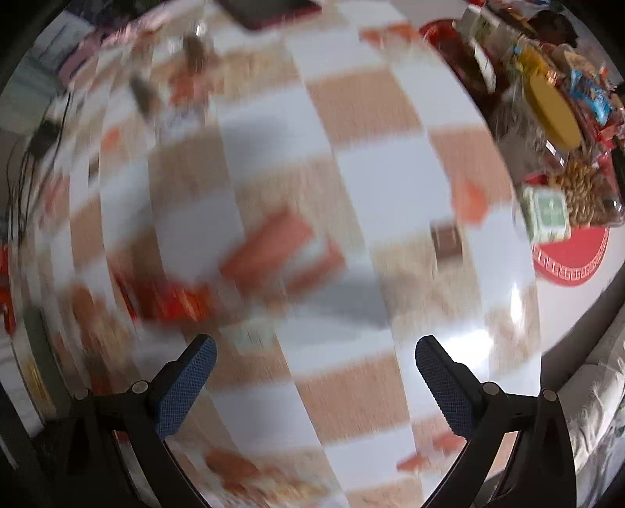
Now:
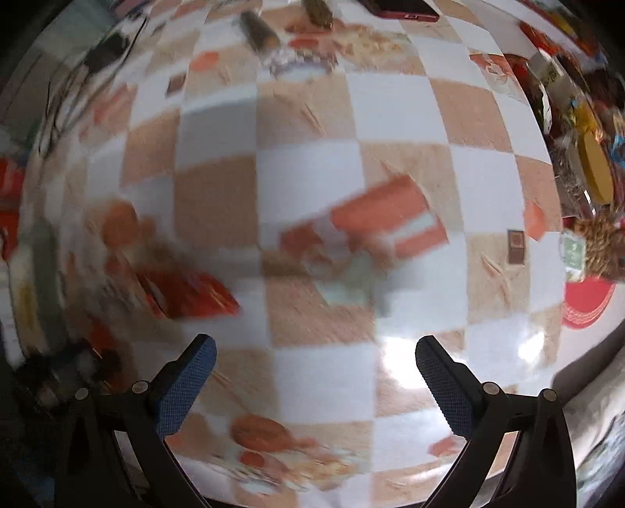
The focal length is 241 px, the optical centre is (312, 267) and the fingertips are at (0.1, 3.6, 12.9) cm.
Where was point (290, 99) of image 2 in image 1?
[172, 163]
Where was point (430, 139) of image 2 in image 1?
[310, 156]
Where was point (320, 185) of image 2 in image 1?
[205, 243]
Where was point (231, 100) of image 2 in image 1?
[130, 178]
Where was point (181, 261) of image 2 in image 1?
[127, 330]
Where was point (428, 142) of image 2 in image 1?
[307, 160]
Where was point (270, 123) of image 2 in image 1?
[159, 193]
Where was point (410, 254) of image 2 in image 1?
[305, 289]
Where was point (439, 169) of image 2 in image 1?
[324, 187]
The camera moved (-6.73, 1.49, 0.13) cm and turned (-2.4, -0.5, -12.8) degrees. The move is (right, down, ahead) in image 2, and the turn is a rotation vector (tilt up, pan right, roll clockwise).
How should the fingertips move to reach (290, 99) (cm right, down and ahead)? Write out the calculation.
In image 1: (172, 163)
Lens distortion: too large to triangulate
Estimated depth ≈ 14.1 cm
Right of the camera ≈ -1.6 cm
Down from the camera ≈ -12.0 cm
Offset = (right, down, depth) - fingertips = (-1.6, -12.0, 14.1) - (0.1, 3.6, 12.9) = (-1.7, -15.6, 1.2) cm
Between the fingers? no
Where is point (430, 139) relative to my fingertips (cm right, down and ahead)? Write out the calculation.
In image 1: (310, 156)
Lens distortion: too large to triangulate
Estimated depth ≈ 13.7 cm
Right of the camera ≈ 8.3 cm
Down from the camera ≈ -9.0 cm
Offset = (right, down, depth) - fingertips = (8.3, -9.0, 13.7) - (0.1, 3.6, 12.9) = (8.2, -12.6, 0.8) cm
Between the fingers? no
